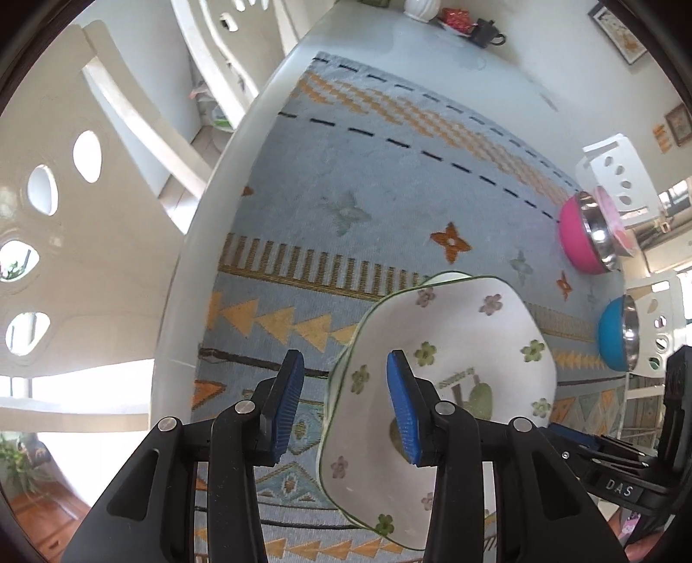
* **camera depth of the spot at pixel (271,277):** 7.0 in.
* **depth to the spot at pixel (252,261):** 7.0 in.
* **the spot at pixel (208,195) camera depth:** 7.2 in.
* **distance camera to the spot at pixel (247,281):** 6.9 in.
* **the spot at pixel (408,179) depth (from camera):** 8.9 in.
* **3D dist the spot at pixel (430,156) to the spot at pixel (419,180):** 1.7 in.
